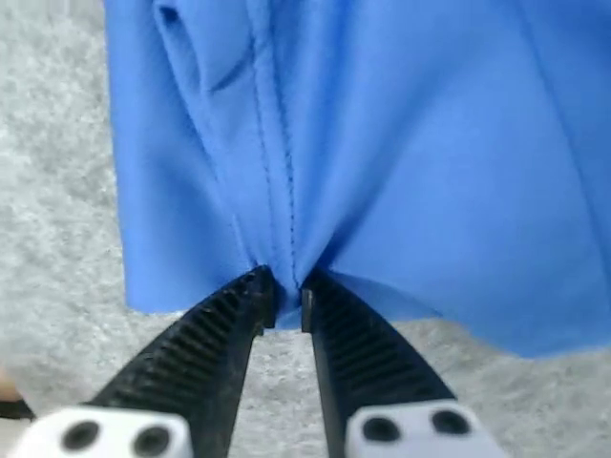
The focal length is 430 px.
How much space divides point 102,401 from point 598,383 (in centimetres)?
14.8

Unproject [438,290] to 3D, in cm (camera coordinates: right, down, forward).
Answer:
(3.9, 1.9, 12.1)

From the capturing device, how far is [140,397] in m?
0.08

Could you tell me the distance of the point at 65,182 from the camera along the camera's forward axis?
123 millimetres

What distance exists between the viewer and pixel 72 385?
0.548ft

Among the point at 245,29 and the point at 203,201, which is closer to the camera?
the point at 245,29

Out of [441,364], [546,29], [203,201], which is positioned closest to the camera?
[546,29]

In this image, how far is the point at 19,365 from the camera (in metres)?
0.17

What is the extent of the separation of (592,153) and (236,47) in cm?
8.6

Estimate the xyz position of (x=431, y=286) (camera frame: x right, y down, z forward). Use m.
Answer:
(0.037, 0.018, 0.121)

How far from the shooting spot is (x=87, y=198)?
125mm

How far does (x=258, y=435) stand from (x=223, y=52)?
14.2cm

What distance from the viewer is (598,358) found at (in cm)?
13.6

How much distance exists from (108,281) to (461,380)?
12.1cm

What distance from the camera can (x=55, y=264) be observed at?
0.455 feet

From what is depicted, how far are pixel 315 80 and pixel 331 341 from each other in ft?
0.20

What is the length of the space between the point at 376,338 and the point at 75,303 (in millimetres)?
104

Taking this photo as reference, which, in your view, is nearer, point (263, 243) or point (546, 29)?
point (546, 29)

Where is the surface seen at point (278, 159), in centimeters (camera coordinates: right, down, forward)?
(-0.5, -1.6, 10.8)

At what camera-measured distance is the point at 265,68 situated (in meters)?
0.10

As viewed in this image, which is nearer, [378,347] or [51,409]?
[378,347]

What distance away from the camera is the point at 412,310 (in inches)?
5.03

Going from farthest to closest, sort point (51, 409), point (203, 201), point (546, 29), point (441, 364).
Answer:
point (51, 409) → point (441, 364) → point (203, 201) → point (546, 29)
